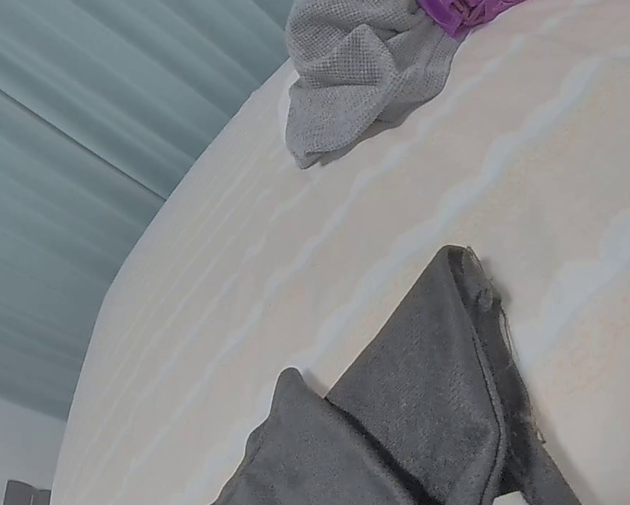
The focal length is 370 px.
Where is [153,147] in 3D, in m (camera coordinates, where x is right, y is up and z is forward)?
(-0.626, 0.412, 1.476)

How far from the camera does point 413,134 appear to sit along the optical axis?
9.09 inches

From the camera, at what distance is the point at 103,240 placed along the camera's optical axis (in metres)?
1.626

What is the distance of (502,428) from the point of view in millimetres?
77

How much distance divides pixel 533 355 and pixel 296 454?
9.6 cm

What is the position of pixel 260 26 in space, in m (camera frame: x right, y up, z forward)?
(-0.225, 0.800, 1.319)

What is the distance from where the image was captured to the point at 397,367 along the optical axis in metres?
0.116

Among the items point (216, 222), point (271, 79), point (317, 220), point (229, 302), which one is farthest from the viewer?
point (271, 79)

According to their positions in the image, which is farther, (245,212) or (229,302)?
(245,212)

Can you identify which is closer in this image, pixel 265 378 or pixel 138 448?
pixel 265 378

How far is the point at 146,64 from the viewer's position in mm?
1325

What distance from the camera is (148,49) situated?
130.0 cm

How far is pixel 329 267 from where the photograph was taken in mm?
212

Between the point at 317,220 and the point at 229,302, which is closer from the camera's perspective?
the point at 317,220

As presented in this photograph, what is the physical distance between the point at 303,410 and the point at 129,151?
5.169 ft

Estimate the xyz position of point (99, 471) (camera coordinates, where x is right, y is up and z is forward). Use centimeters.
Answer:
(-28.5, -24.5, 40.2)

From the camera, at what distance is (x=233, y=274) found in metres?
0.328

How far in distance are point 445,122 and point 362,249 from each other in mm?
92

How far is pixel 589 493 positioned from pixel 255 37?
1547 mm

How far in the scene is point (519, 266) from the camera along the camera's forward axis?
11.8 cm

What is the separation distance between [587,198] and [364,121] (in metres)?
0.172

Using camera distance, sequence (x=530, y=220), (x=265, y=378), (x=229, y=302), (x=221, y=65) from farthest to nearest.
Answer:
(x=221, y=65) → (x=229, y=302) → (x=265, y=378) → (x=530, y=220)

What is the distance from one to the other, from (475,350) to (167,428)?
0.273 metres
